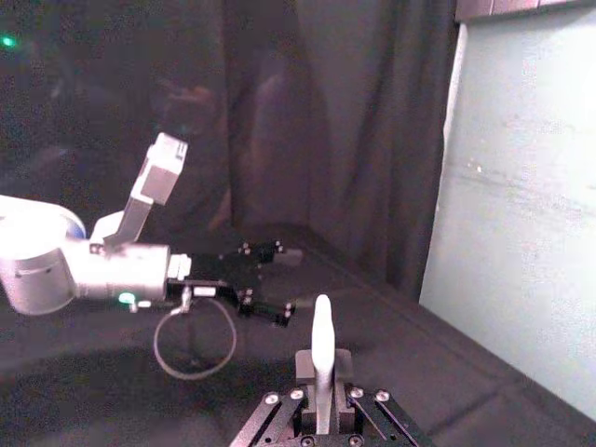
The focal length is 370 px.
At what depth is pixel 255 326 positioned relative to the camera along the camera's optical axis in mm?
510

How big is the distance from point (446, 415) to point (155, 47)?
769mm

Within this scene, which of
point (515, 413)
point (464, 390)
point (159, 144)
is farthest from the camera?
point (464, 390)

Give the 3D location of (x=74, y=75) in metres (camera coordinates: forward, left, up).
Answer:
(0.684, 0.419, 0.280)

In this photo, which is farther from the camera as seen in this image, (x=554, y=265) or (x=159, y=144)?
(x=554, y=265)

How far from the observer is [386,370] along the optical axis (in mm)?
443

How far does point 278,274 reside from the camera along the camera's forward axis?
2.174ft

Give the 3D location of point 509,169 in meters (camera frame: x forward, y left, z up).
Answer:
(0.741, -0.433, 0.111)

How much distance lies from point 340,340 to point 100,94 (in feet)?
2.10

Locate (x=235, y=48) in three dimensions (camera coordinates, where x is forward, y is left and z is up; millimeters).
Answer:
(749, 128, 361)

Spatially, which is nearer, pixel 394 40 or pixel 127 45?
pixel 127 45

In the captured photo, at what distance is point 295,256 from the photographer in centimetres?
44.6

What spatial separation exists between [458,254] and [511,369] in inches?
17.75

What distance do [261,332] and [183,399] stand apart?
0.14m

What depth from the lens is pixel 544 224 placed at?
0.69m

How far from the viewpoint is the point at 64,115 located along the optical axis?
2.296 ft

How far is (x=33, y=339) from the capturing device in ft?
1.51

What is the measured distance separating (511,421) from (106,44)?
2.798 ft

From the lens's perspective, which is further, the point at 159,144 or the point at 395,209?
the point at 395,209

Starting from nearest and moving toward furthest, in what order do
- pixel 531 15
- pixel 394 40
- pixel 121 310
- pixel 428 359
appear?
pixel 428 359 → pixel 121 310 → pixel 531 15 → pixel 394 40

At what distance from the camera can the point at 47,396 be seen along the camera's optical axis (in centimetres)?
37.8

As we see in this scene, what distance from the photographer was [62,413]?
359mm

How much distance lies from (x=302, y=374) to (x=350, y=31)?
801 millimetres
